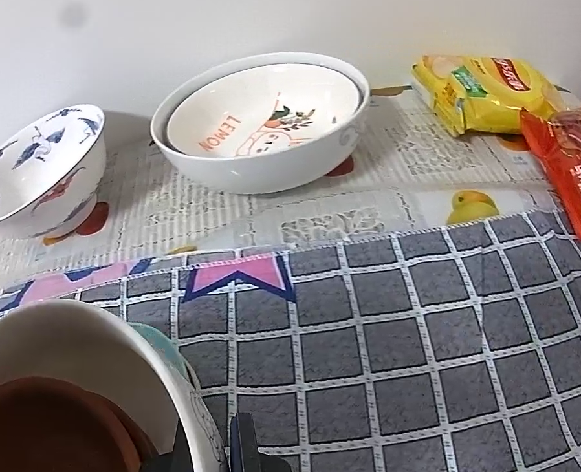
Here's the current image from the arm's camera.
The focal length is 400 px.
Do you think the surface at (261, 463) or the white bowl at (52, 335) is closer to the camera? Answer: surface at (261, 463)
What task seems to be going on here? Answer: Probably sorting or stacking dishes
Please tell me the depth of the surface at (330, 144) as seen from the camera. [m] Answer: 0.294
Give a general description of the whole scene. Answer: Several bowls, some nested together, sit on a surface covered by a newspaper-print cloth and a dark grey checked cloth with pink and blue trim. A yellow snack packet and a red packet lie on the right. A plain pale wall is behind them.
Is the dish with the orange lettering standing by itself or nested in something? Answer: It is nested inside a larger white bowl.
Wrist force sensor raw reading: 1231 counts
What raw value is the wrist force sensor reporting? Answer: 1231 counts
Is the checked cloth at (432, 399) further away from the camera than the brown dish at (44, 452)? (yes/no) Answer: yes
